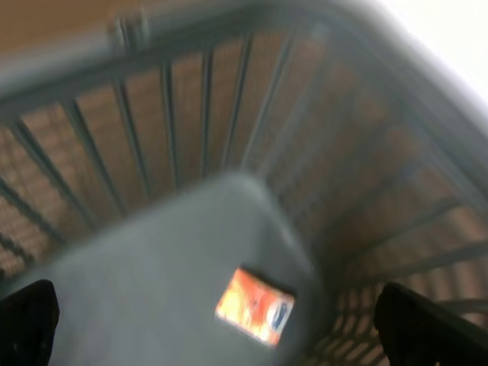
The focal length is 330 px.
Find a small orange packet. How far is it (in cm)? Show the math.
Position in the image: (254, 306)
Opposite edges: (226, 291), (285, 323)
Span in the image = √((285 - 226)² + (323 - 291)²) = 67 px
Real span ≈ 7.3 cm
Depth = focal length · real span / span in the image = 330 · 7.3 / 67 = 36.0 cm
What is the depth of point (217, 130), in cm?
40.3
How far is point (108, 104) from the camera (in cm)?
28.2
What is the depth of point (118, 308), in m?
0.367
